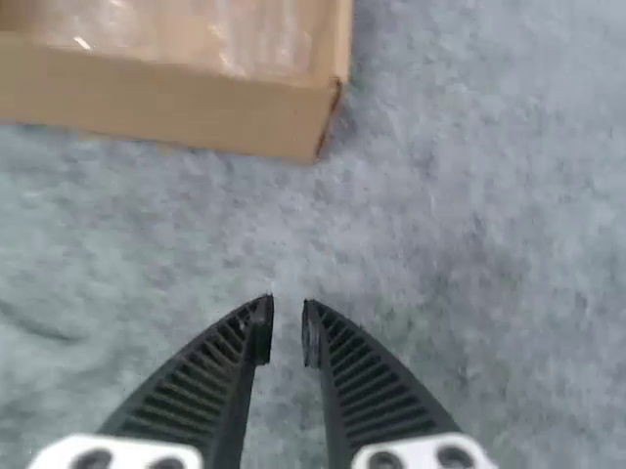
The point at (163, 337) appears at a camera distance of 16.5 cm.
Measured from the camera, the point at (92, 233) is 17.7 cm away.
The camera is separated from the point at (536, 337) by 18.5 cm.
